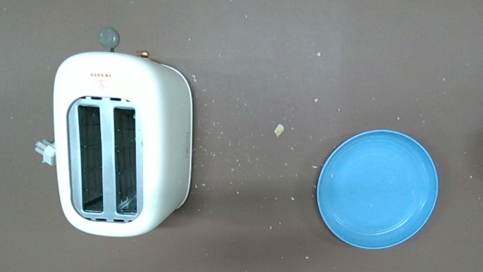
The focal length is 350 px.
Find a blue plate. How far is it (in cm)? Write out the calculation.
Pixel: (377, 182)
Edges: (317, 189), (437, 189)
Span in the image = 437 − 317 = 120 px
True span ≈ 19.7 cm
Distance = focal length × true span / span in the image = 350 × 19.7 / 120 = 57.5 cm
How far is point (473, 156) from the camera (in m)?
0.584
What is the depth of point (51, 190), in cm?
59.0
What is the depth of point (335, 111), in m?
0.566
